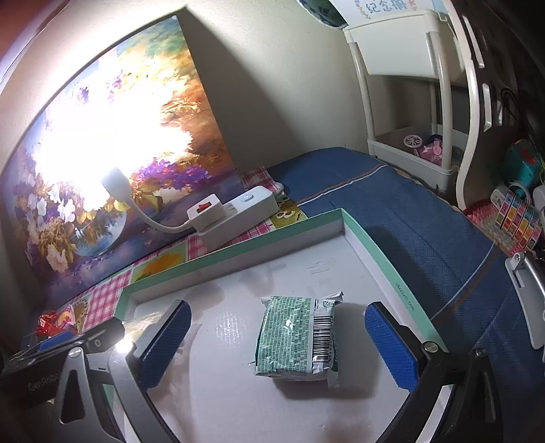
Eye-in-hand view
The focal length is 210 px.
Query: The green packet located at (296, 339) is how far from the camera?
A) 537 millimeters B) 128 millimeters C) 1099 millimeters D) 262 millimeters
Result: B
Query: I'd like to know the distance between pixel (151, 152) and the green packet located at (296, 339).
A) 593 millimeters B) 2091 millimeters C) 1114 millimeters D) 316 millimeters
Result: D
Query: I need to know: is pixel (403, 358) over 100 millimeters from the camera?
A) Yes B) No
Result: B
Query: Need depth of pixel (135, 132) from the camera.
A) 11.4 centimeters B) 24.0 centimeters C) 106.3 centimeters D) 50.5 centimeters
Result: B
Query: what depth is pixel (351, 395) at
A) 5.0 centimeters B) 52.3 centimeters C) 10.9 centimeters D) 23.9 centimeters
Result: C
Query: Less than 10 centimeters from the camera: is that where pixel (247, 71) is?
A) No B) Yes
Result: A
